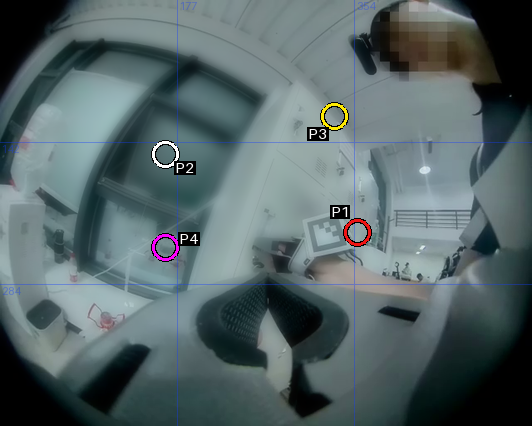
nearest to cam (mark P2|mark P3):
Mark P2.
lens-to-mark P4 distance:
114 centimeters.
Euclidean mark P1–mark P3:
148 centimeters.
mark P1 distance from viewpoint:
65 centimeters.
